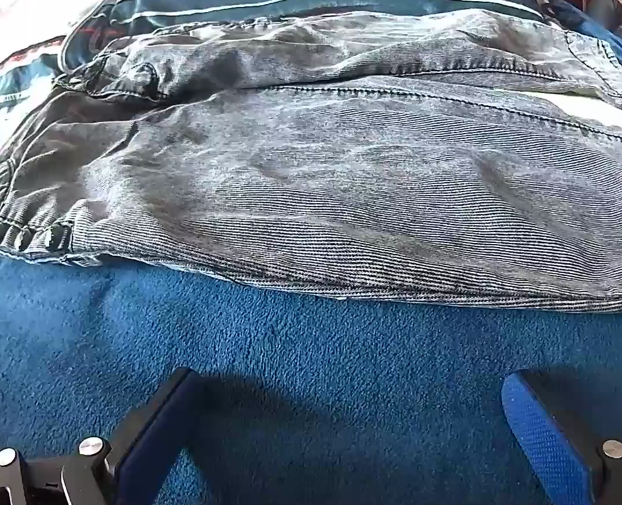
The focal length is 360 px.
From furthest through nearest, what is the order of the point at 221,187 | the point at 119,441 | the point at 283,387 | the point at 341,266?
the point at 221,187
the point at 341,266
the point at 283,387
the point at 119,441

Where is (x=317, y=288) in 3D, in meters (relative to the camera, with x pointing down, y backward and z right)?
(0.012, -0.113, 0.002)

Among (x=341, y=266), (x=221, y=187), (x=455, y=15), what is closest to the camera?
(x=341, y=266)

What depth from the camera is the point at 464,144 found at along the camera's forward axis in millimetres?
169

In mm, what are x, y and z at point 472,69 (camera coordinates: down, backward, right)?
(-138, -220, 116)

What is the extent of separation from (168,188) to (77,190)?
0.07 metres

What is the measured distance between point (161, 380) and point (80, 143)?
0.624 feet

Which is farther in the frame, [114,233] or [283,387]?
[114,233]

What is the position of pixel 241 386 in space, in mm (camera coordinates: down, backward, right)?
(38, -96, -21)

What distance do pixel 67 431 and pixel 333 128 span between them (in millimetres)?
191

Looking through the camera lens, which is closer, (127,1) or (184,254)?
(184,254)

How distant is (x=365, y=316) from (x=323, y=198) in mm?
56

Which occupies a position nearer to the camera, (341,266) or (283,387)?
(283,387)

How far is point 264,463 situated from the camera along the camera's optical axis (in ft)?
0.26

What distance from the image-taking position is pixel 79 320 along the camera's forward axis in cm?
11.8

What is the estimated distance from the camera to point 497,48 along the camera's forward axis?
0.23 m

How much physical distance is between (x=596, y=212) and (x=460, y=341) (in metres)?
0.10

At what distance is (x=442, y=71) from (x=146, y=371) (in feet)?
0.85

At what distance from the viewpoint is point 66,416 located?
0.09 meters

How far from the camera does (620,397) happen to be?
0.07 meters

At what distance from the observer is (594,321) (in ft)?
0.31

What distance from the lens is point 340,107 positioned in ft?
0.69

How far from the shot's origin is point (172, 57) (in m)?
0.24
